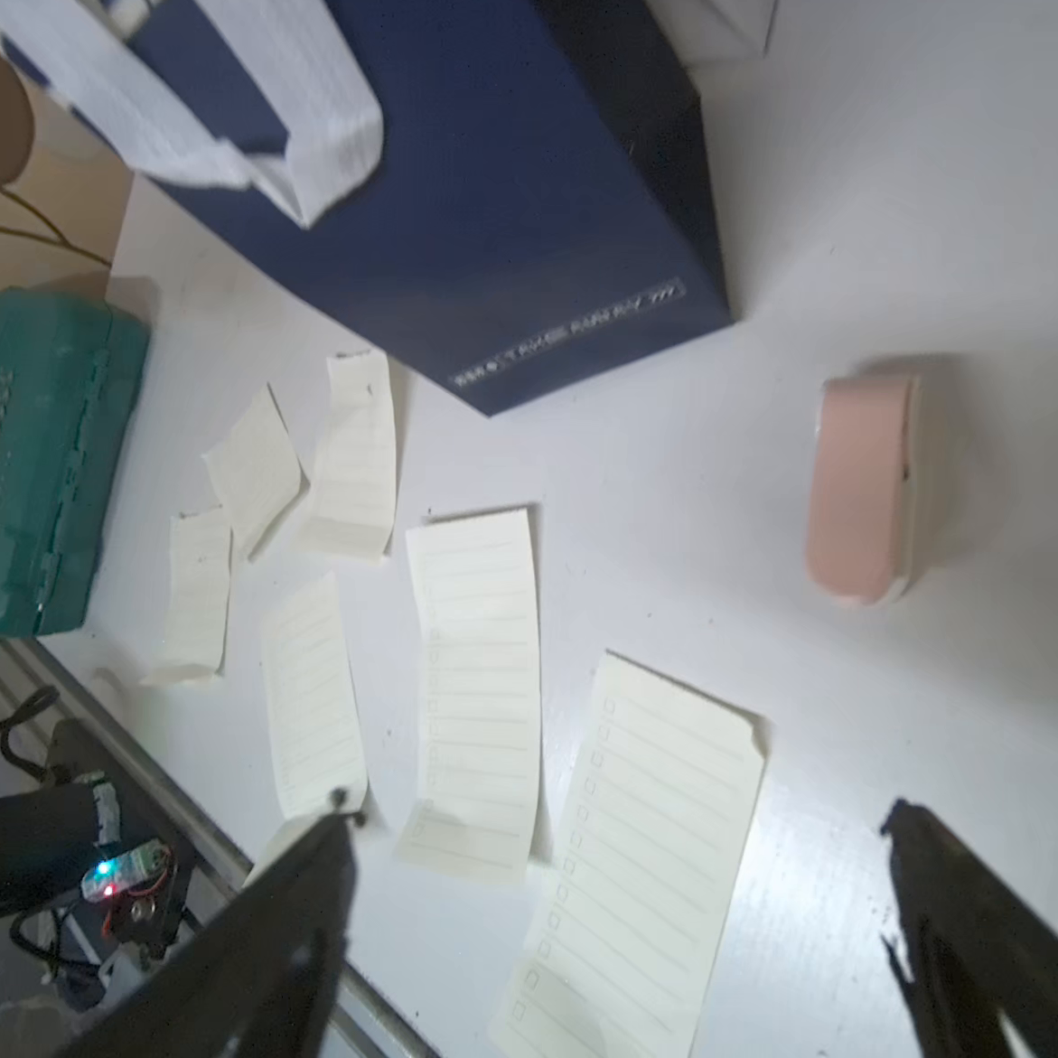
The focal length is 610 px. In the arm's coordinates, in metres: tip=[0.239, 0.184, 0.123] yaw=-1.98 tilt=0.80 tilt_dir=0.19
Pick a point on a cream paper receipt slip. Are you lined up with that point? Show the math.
Cream paper receipt slip: at (608, 987)
Spot straight below the gripper: (800, 731)
Gap right in the picture ≈ -0.074 m
Gap up in the picture ≈ -0.091 m
Picture right, in the arm's axes = (cos(yaw), sin(yaw)) = (cos(-1.98), sin(-1.98)) = (-0.398, -0.917)
Picture up, in the arm's axes = (-sin(yaw), cos(yaw)) = (0.917, -0.398)
Move = gap right × picture right + gap up × picture up = -0.074 × (-0.398, -0.917) + (-0.091) × (0.917, -0.398) = (-0.054, 0.104) m
New position = tip + move = (0.239, 0.184) + (-0.054, 0.104) = (0.185, 0.288) m
Distance to move = √((-0.054)² + 0.104²) = 0.117 m
Lined up (within 0.02 m)? 0.117 ≥ 0.02, so no
